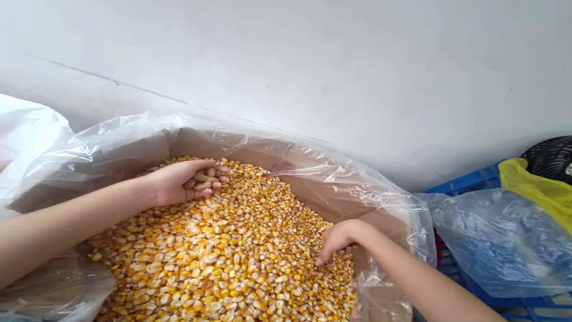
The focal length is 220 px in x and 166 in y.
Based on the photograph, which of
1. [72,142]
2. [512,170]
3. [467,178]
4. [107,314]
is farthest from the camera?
[467,178]

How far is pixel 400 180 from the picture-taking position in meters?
0.514

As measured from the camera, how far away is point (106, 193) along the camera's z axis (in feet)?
0.653

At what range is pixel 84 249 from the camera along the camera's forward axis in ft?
0.715

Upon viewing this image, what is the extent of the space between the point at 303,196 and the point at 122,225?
328 millimetres

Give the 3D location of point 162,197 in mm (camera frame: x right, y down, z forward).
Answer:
(-142, 55, 237)

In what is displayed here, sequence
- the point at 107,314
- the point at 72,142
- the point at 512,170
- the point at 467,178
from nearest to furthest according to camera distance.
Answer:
the point at 107,314 → the point at 72,142 → the point at 512,170 → the point at 467,178

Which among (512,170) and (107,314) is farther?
(512,170)

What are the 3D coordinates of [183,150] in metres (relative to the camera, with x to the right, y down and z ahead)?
(-0.157, -0.020, 0.335)

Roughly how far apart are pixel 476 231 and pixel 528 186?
11.2cm

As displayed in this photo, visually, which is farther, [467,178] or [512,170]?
[467,178]

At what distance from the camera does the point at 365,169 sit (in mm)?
397

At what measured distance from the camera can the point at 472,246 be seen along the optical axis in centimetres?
33.7

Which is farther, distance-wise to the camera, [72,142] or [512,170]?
[512,170]

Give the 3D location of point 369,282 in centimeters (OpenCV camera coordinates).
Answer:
(12.5, 23.9, 29.1)

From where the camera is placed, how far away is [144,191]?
8.77 inches

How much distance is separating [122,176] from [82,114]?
0.749 feet

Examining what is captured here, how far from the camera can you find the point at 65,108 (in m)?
0.364

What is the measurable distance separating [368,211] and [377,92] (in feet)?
1.114

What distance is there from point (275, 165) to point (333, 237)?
8.16 inches

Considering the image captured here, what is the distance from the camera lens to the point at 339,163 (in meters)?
0.392

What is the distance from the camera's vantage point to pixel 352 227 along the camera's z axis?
292 mm

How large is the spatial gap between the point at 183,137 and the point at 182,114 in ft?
0.255
